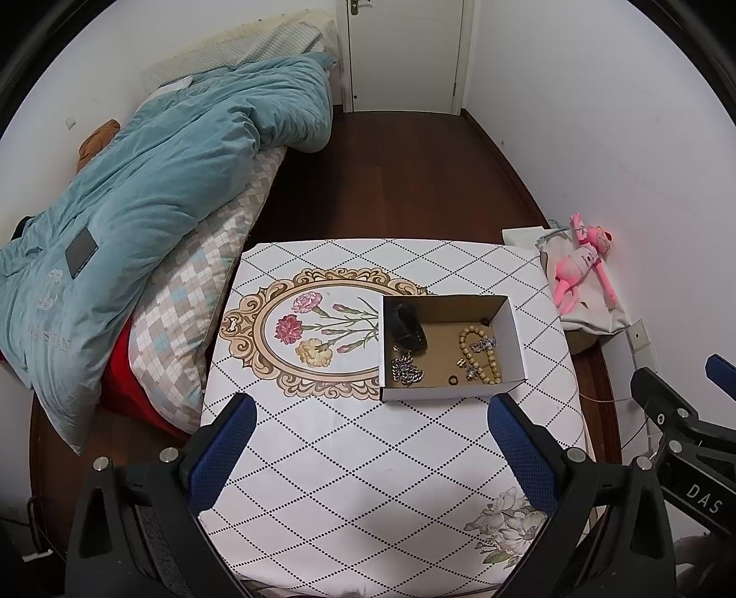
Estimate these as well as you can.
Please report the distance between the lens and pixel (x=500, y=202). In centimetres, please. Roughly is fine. 124 centimetres
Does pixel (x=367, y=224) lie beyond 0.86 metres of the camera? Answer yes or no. yes
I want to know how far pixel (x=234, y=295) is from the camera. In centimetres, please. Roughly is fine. 44 centimetres
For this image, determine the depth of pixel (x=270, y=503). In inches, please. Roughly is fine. 11 inches
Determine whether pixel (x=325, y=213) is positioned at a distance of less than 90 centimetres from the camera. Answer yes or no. no
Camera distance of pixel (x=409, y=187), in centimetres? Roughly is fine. 127 centimetres
